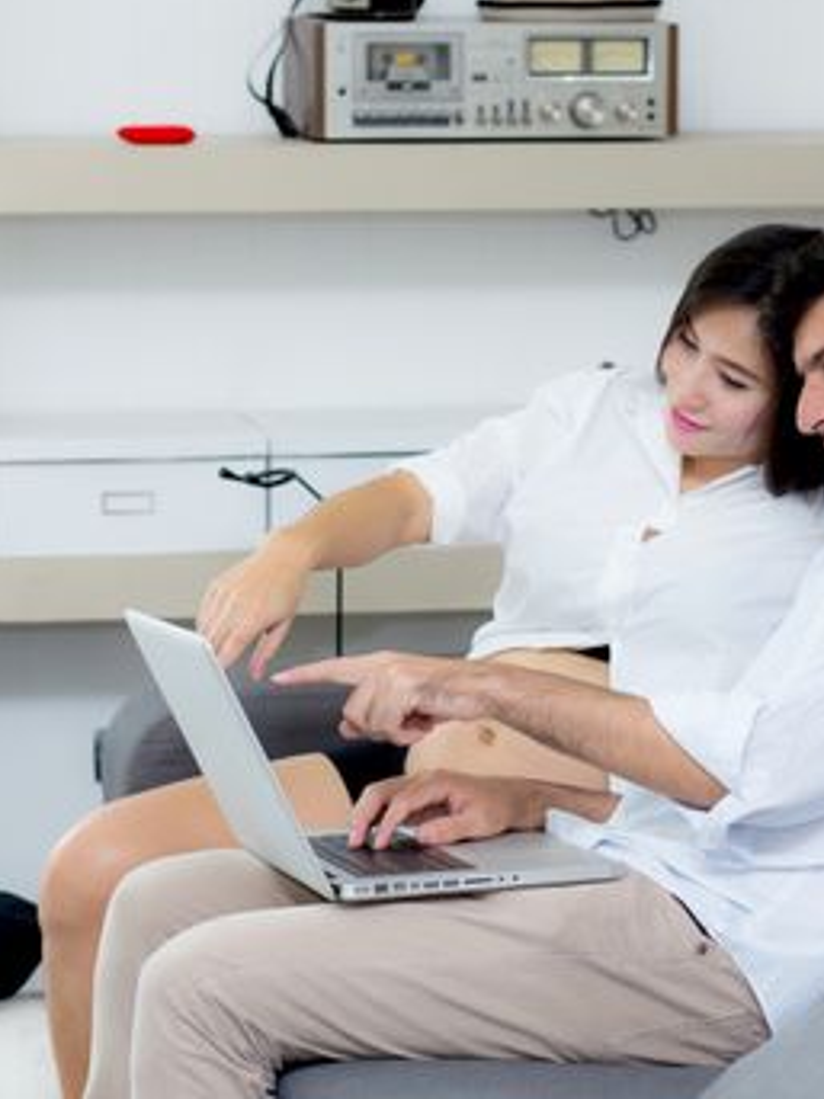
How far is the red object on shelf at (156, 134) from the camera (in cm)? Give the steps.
Opposite edges: (115, 134), (196, 134)
Physical size ≈ 11.0 cm
Size in pixels = 196 − 115 = 81 px
Focal length ≈ 4140 px
Distance from the camera = focal length × physical size / size in pixels = 4140 × 11.0 / 81 = 562.2 cm
